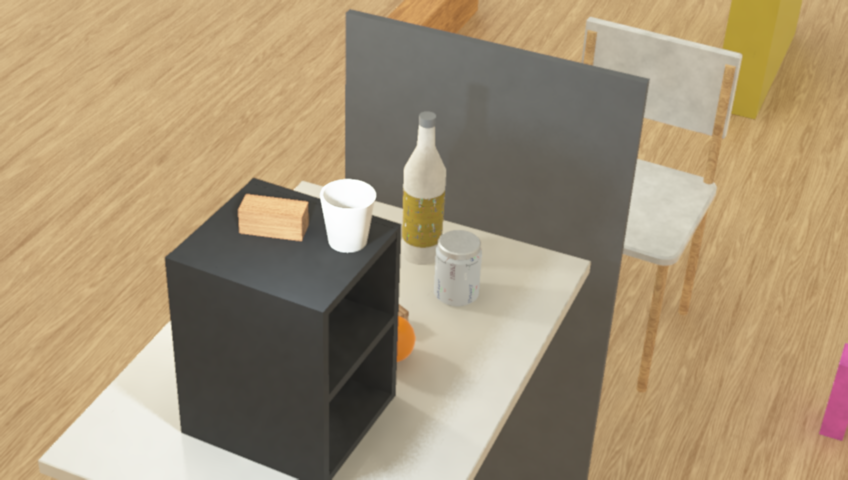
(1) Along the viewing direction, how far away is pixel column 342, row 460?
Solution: 2.08 meters
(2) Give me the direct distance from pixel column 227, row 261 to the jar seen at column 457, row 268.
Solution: 0.55 meters
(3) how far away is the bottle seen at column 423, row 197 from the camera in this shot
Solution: 2.42 meters
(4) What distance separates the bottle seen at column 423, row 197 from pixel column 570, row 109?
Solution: 0.40 meters
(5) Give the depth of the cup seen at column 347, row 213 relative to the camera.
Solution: 1.90 meters
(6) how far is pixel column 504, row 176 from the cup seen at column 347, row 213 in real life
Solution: 0.94 meters
